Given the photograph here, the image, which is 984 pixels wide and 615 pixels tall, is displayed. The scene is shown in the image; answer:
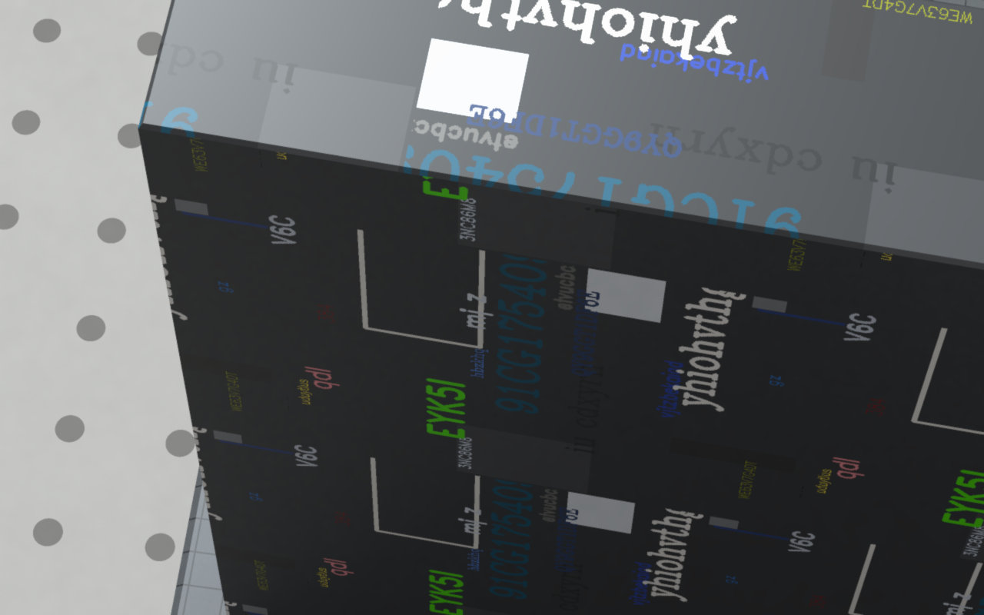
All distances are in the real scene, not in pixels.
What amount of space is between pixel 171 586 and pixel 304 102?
1.111 metres

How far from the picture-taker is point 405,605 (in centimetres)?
74.7

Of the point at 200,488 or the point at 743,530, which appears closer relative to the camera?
the point at 743,530

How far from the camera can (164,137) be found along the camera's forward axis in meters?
0.556

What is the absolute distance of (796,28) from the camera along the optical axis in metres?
0.564

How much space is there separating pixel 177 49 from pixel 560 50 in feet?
0.220

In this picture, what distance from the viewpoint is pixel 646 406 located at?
62.1 cm

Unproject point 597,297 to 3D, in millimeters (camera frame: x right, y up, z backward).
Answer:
(19, 2, -581)

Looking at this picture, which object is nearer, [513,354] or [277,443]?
[513,354]

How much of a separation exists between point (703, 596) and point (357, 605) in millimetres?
91

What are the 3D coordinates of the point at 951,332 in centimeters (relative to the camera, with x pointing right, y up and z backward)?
(8.1, -0.4, -56.8)

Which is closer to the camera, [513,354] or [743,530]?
[513,354]

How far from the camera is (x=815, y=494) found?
0.645 m

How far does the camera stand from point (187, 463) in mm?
1674

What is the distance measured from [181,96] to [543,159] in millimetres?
64

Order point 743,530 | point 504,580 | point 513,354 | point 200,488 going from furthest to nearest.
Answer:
point 200,488
point 504,580
point 743,530
point 513,354

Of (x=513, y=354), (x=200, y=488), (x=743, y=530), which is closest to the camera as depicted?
(x=513, y=354)

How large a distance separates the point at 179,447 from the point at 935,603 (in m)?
1.025

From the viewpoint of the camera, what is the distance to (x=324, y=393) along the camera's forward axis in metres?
0.644

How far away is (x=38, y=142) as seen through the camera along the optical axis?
1.754 meters

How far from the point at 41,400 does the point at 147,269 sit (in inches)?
3.65

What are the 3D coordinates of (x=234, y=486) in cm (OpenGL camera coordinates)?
(-5.6, -3.9, -69.8)

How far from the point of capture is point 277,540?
28.48 inches
